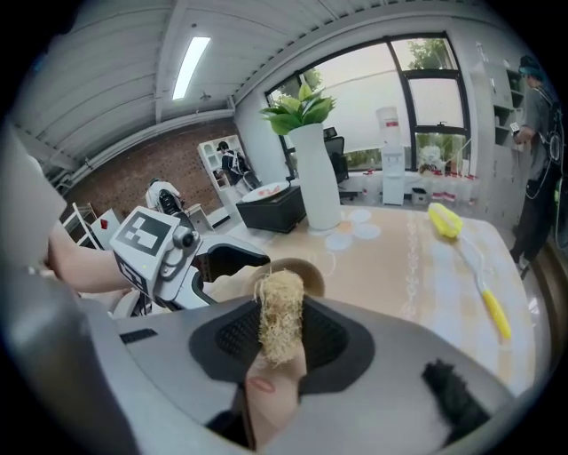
measured distance the surface at (382, 152) to the surface at (310, 201) (cm):
190
the surface at (193, 251) distance to camera (cm):
16
the surface at (187, 163) / the surface at (199, 210) distance (cm):
116
the surface at (390, 183) distance from the surface at (227, 137) (cm):
358
farther object (the surface at (382, 152) | the surface at (199, 210)):
surface at (199, 210)
camera range to the surface at (187, 163) (cm):
247
closer: the surface at (227, 137) or the surface at (310, 201):
surface at (310, 201)
the surface at (390, 183) depth (cm):
157
